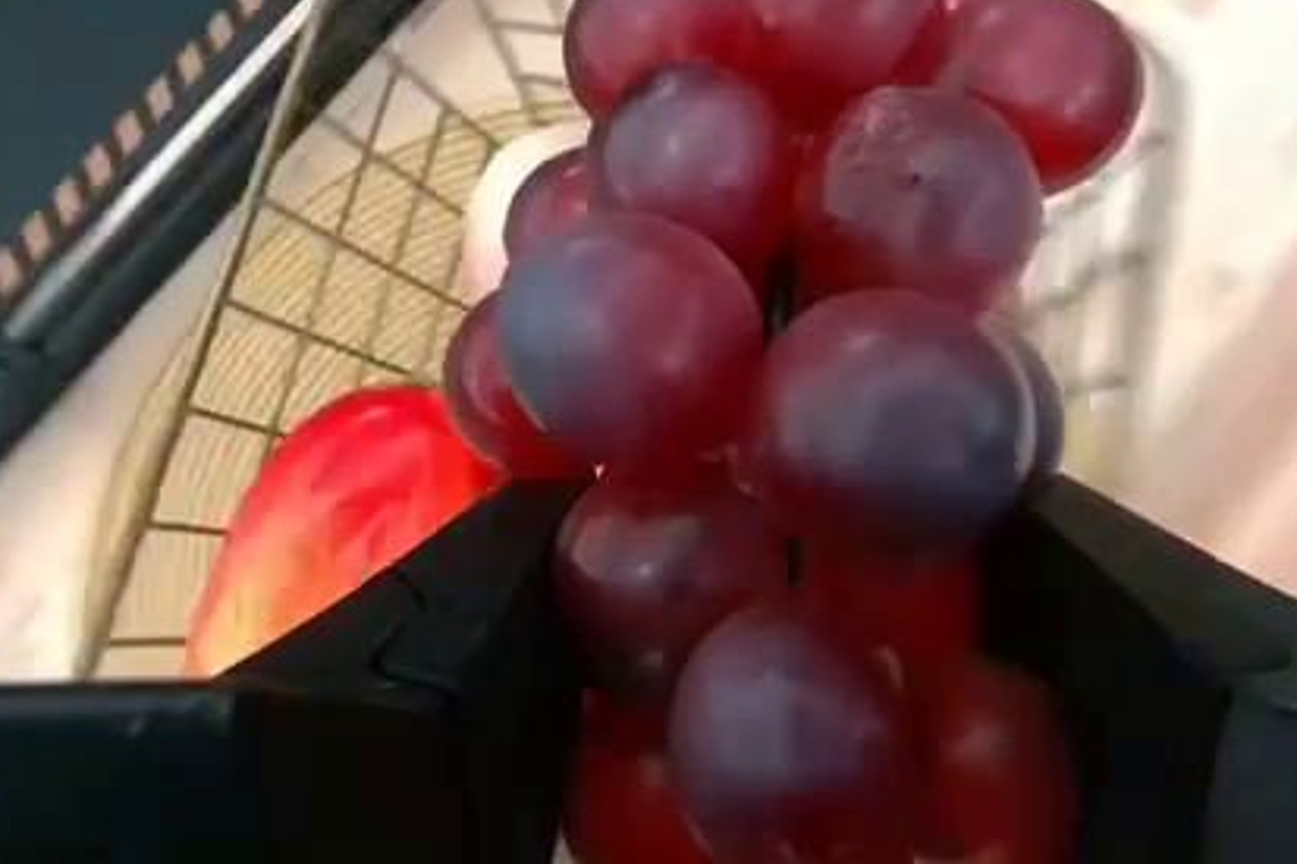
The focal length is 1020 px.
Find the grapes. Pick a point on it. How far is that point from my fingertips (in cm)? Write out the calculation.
Where the fingertips would meet: pixel (766, 486), depth ~ 11.0 cm
Grapes: pixel (805, 268), depth ~ 8.8 cm
Forward = object depth - fingertip depth = 8.8 - 11.0 = -2.2 cm
Right of the fingertips ~ 0.1 cm
Down from the fingertips ~ -2.2 cm
Straight-line distance = sqrt(forward**2 + right**2 + down**2) = sqrt((-2.2)**2 + 0.1**2 + (-2.2)**2) = 3.1 cm
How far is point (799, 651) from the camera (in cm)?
7.2
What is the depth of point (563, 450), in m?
0.085
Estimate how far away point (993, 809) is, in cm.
7.4
